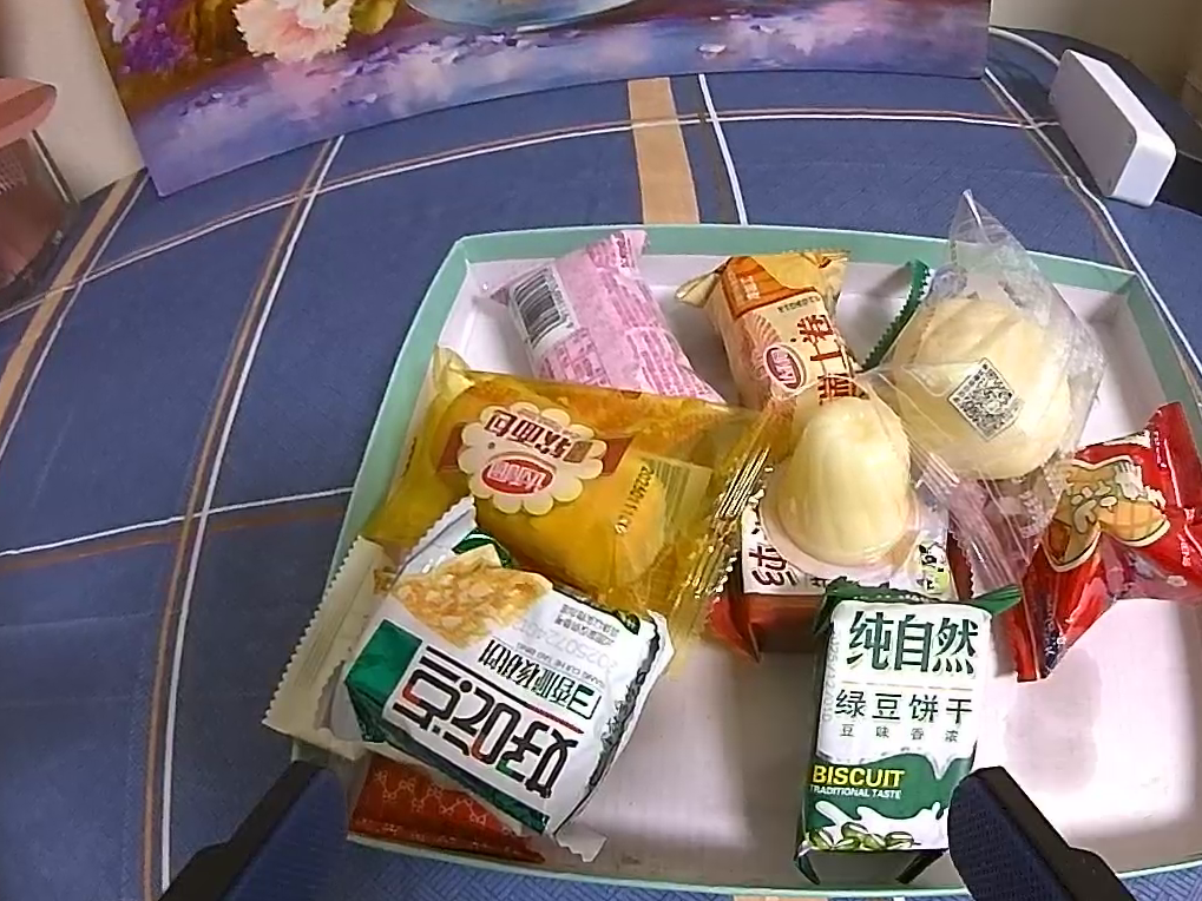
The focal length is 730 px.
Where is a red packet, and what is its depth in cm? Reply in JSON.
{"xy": [1137, 527], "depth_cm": 16.5}
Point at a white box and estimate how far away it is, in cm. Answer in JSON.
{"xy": [1114, 126], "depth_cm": 28.2}
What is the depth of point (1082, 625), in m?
0.184
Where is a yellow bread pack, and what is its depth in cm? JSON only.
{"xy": [583, 480], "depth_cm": 18.1}
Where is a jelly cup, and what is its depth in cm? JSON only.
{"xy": [848, 480], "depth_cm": 17.2}
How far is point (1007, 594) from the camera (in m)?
0.168
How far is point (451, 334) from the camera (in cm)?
27.0
